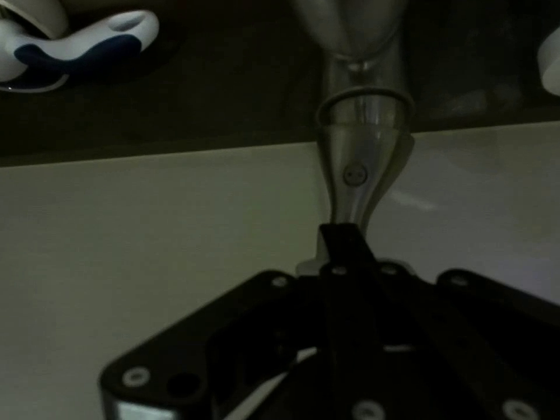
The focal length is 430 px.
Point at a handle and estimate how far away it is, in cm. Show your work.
Pixel: (117, 37)
Endpoints: (18, 60), (157, 31)
Span in the image = sqrt((157 - 18)^2 + (60 - 31)^2) = 142 px
True span: about 10.6 cm
Depth = focal length * true span / span in the image = 430 * 10.6 / 142 = 32.1 cm
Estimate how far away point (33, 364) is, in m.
0.346
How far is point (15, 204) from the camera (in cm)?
39.8
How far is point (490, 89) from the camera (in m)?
0.301
